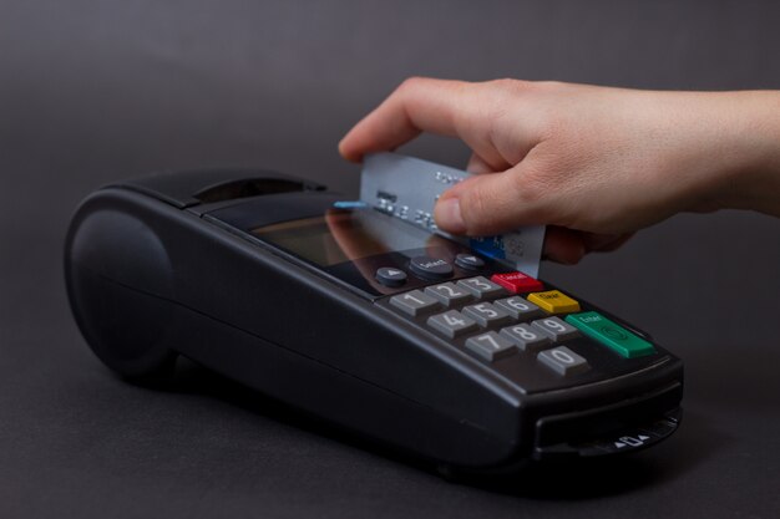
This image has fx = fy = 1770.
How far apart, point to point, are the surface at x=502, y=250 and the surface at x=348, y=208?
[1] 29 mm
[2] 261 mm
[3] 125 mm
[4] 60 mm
4
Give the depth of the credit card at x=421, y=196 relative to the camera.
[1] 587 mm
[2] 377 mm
1
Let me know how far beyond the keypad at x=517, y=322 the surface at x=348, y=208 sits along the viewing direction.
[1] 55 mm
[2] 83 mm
2
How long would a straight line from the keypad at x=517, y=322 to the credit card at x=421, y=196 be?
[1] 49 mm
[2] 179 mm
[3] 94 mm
3
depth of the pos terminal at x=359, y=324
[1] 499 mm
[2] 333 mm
1
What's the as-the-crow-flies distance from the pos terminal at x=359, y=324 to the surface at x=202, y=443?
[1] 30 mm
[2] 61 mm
2
